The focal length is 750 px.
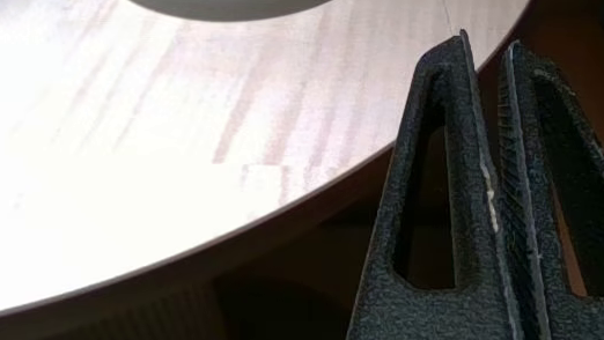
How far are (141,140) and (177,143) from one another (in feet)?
0.044

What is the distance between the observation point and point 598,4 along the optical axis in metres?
0.816

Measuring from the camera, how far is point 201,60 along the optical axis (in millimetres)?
316

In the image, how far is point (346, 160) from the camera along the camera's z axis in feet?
0.902

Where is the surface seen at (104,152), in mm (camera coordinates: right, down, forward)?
(-70, -8, 288)

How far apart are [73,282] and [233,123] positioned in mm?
79

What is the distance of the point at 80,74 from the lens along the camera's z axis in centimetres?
31.7

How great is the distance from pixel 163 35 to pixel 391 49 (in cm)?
9.7

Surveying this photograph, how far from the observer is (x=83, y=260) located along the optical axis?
0.259 metres

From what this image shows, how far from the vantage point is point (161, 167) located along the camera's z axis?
0.281 meters

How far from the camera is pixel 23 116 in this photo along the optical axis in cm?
30.4

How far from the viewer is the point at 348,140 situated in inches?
11.03

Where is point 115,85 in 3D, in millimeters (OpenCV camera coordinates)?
(-73, -35, 311)

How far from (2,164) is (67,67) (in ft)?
0.170

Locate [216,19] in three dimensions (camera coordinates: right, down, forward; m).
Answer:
(-0.036, -0.066, 0.331)

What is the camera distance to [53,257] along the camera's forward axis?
0.854ft
